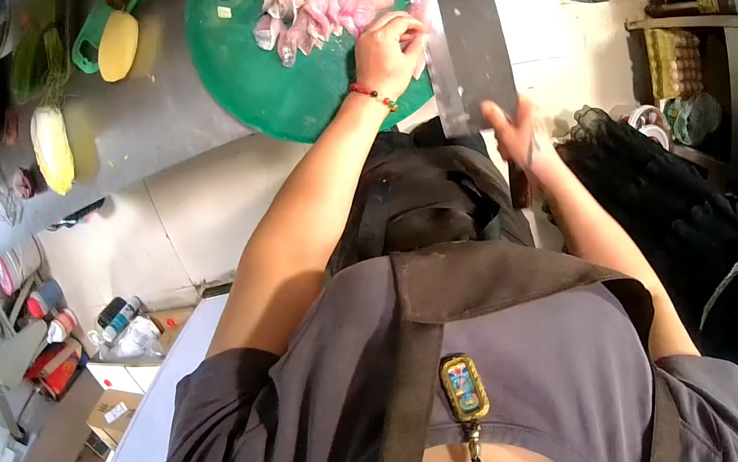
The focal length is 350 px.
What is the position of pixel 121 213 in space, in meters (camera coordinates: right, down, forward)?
(-1.305, -0.073, 1.511)

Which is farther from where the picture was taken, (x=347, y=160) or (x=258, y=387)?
(x=347, y=160)

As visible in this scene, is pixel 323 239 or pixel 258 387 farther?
pixel 323 239

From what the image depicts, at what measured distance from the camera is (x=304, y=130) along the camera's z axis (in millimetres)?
482

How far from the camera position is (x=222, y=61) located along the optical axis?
43.3cm

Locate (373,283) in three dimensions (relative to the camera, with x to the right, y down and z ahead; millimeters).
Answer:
(3, 32, 217)

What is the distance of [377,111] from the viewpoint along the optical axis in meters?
0.38

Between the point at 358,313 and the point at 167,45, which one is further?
the point at 167,45

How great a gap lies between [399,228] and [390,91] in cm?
16.7

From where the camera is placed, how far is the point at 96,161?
547 mm

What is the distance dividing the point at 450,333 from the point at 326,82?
38.4cm

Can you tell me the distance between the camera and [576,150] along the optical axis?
1.09 metres

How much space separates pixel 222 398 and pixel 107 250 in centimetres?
198.4

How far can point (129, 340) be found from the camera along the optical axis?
1.51 m

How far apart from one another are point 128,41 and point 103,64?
6.1cm

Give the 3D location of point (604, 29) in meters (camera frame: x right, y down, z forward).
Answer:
(1.106, -0.930, 1.163)

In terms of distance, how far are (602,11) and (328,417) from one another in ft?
5.97

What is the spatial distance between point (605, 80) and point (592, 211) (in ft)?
4.86

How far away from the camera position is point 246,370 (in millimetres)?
202

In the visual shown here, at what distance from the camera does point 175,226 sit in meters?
1.54

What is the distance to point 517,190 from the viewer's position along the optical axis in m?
0.46

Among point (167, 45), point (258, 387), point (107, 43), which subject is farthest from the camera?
point (167, 45)

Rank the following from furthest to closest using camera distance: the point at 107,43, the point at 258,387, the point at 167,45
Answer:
the point at 167,45 → the point at 107,43 → the point at 258,387
